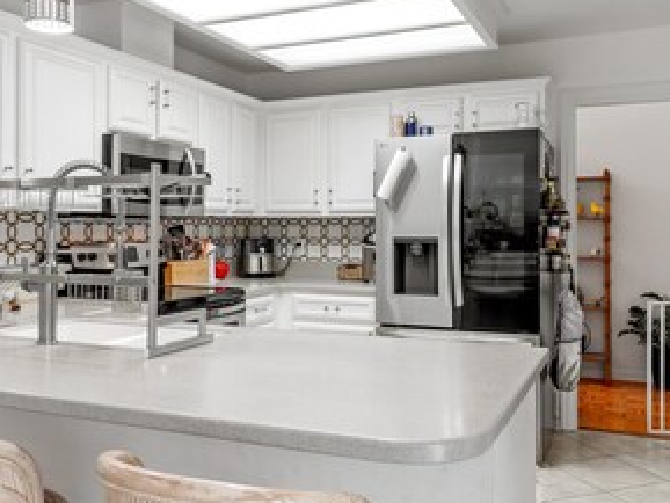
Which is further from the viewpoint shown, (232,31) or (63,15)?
(232,31)

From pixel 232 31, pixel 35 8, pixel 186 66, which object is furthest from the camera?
pixel 186 66

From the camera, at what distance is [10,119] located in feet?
9.45

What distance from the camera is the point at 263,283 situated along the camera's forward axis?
454 centimetres

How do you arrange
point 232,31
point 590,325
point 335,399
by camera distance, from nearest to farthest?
point 335,399, point 232,31, point 590,325

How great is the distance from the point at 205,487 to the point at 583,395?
506cm

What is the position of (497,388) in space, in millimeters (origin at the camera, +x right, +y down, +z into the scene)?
(339, 285, 1514)

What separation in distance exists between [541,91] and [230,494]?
366 centimetres

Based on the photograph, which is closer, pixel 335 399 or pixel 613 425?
pixel 335 399

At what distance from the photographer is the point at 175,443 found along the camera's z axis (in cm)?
169

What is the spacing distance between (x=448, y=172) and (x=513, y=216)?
0.42m

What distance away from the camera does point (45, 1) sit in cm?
184

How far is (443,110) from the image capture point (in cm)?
437

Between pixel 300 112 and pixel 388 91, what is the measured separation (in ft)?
2.03

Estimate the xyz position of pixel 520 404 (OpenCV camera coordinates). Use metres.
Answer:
(0.42, 0.34, 1.64)

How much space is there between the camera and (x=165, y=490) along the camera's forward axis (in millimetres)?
1072

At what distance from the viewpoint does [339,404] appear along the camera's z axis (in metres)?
1.37

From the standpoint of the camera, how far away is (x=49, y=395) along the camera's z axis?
1426 mm

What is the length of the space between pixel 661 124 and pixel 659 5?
2.40 meters

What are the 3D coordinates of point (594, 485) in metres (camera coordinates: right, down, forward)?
(1.31, 1.18, 3.68)

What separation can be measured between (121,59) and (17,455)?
254 centimetres

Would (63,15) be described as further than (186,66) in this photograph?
No

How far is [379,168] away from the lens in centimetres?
407
